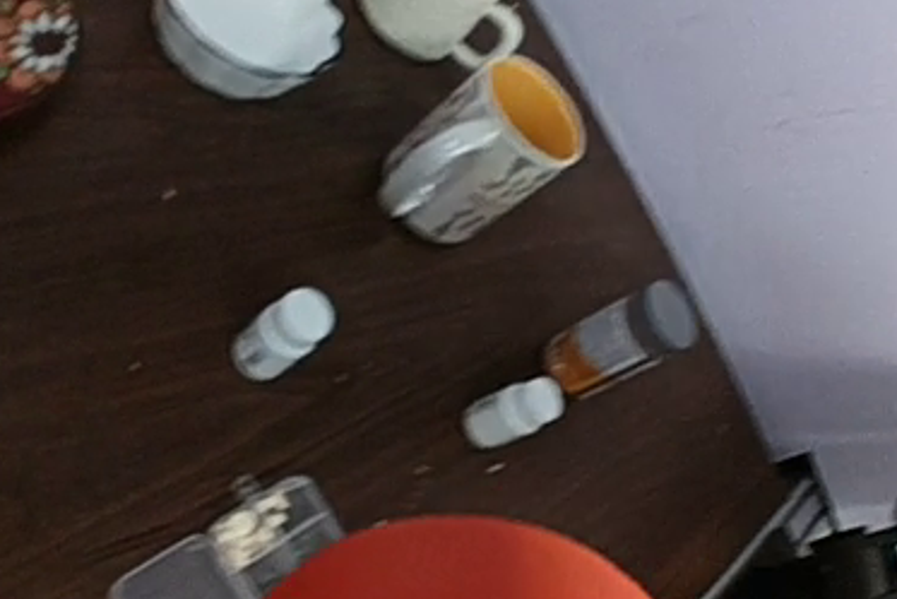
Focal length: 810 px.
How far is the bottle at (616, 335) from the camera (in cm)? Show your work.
Physical span ≈ 4.9 cm
Opposite edges: (603, 308), (634, 371)
Apparent span = √((634 - 603)² + (371 - 308)²) = 70 px
Depth = focal length · physical span / apparent span = 810 · 4.9 / 70 = 56.7 cm
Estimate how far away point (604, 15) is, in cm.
86.8
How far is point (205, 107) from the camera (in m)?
0.500
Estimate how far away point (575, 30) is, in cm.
89.6
